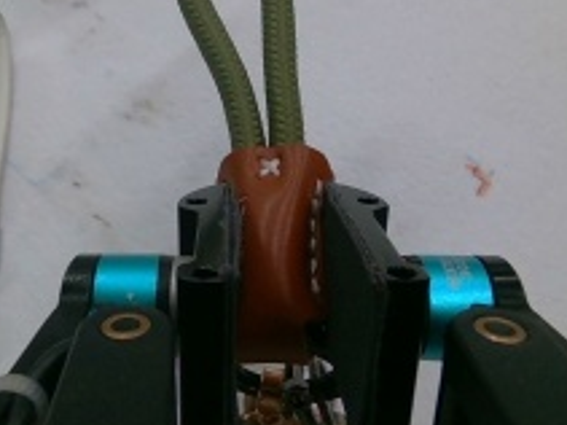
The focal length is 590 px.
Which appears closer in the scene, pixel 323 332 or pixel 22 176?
pixel 323 332

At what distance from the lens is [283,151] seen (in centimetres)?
10.5

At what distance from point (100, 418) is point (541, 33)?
198mm

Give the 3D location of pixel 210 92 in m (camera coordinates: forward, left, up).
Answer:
(0.192, 0.025, 0.040)

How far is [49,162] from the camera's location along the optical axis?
180 millimetres

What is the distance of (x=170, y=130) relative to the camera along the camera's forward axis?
18.6cm

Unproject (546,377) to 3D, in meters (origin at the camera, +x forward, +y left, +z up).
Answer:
(0.066, -0.028, -0.018)

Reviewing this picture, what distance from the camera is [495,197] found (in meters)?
0.178

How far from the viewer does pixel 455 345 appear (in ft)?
0.241

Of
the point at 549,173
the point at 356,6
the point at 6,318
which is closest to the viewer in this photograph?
the point at 6,318

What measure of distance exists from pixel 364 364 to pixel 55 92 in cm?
15.5

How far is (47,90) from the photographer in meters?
0.192

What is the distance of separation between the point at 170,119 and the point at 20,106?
53 millimetres

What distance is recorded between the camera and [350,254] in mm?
86

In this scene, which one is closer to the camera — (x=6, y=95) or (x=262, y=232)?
(x=262, y=232)

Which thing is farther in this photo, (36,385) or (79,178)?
(79,178)

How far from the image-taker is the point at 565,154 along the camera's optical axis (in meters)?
0.185

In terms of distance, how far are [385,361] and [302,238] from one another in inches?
1.13

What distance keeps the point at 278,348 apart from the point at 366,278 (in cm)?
2.6

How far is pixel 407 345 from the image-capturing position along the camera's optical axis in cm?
7.8

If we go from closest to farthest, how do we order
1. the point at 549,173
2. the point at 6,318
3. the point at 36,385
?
1. the point at 36,385
2. the point at 6,318
3. the point at 549,173

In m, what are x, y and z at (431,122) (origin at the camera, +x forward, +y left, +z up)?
(0.189, -0.046, 0.028)

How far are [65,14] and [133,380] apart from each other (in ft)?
0.599
